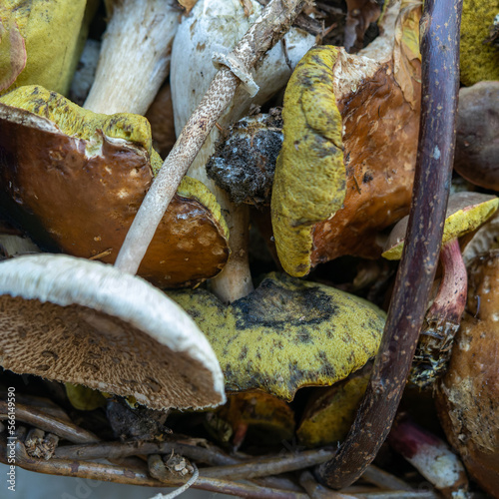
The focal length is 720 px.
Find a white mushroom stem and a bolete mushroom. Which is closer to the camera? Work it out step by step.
White mushroom stem: at (239, 254), depth ≈ 33.5 cm
Bolete mushroom: at (286, 333), depth ≈ 30.4 cm
Depths: 30.4 < 33.5
Closer: bolete mushroom
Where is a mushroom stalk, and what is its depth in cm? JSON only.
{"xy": [442, 319], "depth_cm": 32.2}
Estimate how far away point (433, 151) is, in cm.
27.4
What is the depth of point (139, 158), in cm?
27.7
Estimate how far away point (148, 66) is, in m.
0.341
